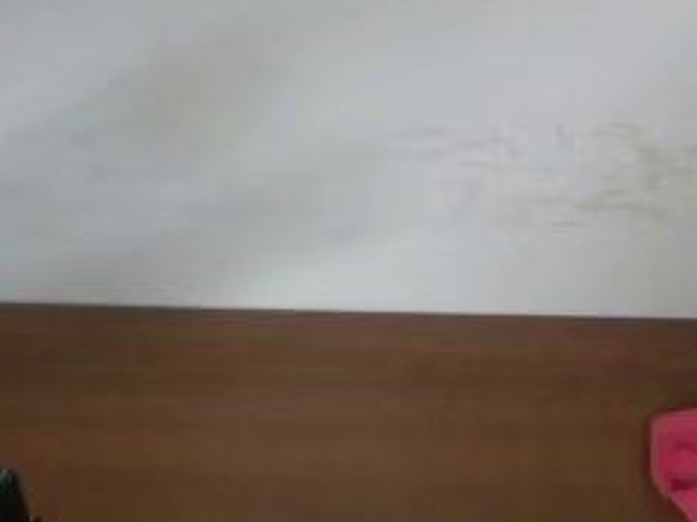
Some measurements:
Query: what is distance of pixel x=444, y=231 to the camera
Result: 71.8cm
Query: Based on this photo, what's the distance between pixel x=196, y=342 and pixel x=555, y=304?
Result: 29.8cm
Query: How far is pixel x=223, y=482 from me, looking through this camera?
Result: 72.8cm
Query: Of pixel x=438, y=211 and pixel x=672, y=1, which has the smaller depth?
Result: Pixel x=672, y=1
